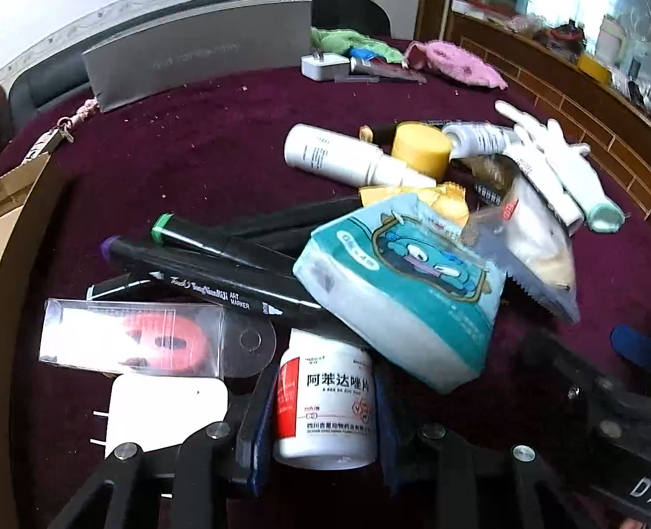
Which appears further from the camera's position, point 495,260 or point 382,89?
point 382,89

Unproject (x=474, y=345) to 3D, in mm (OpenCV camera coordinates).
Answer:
(46, 24, 85)

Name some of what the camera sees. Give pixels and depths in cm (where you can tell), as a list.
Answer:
- yellow-capped jar (422, 149): 17.9 cm
- white pill bottle (326, 401): 8.5 cm
- grey box (199, 52): 28.9 cm
- white charger (164, 415): 8.7 cm
- clear snack bag (533, 244)
- teal tissue pack (397, 285): 9.0 cm

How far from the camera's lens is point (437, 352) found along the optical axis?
8.5 centimetres

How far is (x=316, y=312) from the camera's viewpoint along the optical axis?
101 millimetres

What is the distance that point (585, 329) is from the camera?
13.8cm

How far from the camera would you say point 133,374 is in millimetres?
96

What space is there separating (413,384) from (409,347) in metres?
0.04

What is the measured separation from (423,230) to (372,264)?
3.0 cm

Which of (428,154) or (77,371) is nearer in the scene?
(77,371)

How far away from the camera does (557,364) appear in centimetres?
8.3

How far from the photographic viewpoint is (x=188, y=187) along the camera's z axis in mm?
194

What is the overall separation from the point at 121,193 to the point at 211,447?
0.20 m

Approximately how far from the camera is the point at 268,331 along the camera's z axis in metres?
0.11

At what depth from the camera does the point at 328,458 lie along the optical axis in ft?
0.26

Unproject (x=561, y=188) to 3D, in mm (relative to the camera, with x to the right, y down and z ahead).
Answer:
(172, -60, 176)

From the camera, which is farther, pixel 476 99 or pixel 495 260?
pixel 476 99

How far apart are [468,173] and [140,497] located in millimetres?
261
